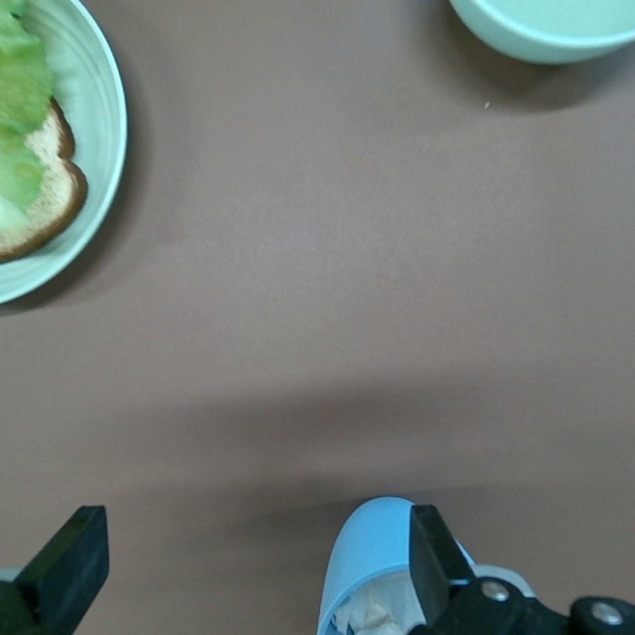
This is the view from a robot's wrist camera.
The mint-green bowl at (566, 27), relative to the gripper: left side or right side?
Answer: right
What move do the gripper fingers need, in their own frame, to reach the green plate at (105, 119) in millimetres?
Answer: 97 left, then 167 up, then 142 forward
What's the along-axis gap between the gripper tips and the mint-green bowl at (566, 27) in millimetres?
Answer: 118
From what the wrist cam shows, up or down to be dead-on the mint-green bowl at (566, 27)?
Answer: up
